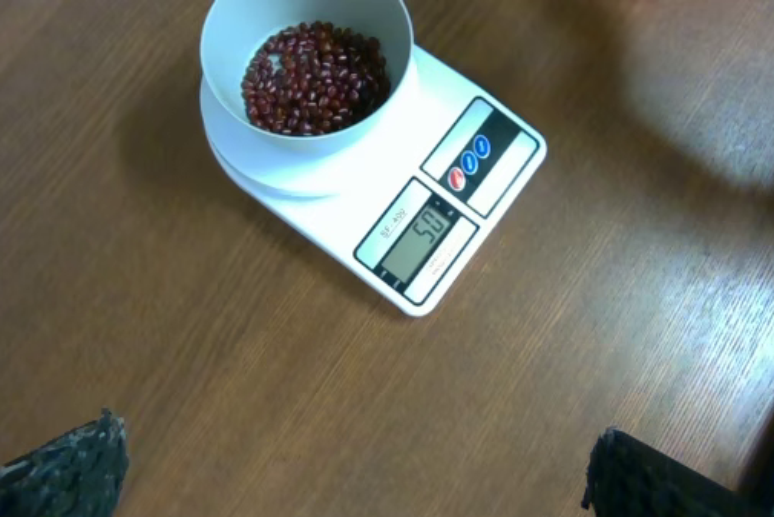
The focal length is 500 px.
Measured along the approach axis, the fingertips are short of the bowl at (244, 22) by 27.3 centimeters.
The gripper is lined up with the bowl once it moves 7.5 centimeters to the left and 7.9 centimeters up.
The off-center distance of the scale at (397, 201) from the gripper centerline is 2.1 centimeters to the right.
